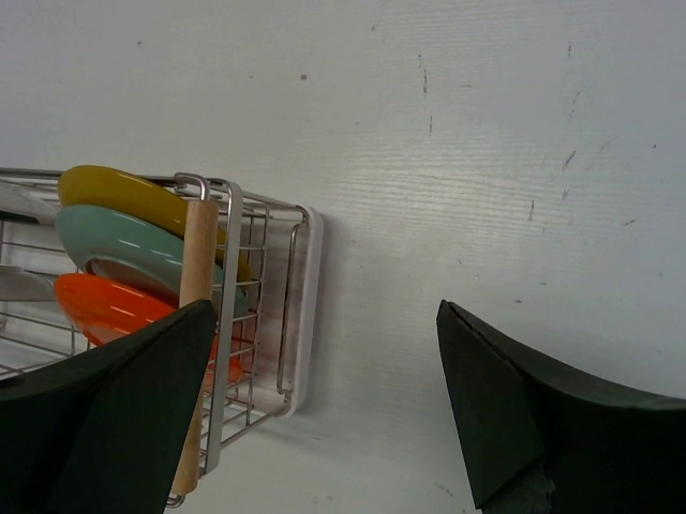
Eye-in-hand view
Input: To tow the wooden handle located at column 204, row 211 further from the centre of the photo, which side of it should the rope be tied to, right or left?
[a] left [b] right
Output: [a]
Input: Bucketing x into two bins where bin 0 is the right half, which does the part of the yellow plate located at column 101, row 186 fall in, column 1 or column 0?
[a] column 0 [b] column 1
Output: [b]
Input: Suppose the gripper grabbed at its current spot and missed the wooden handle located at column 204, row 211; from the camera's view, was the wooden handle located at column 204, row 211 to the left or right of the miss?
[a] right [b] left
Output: [b]
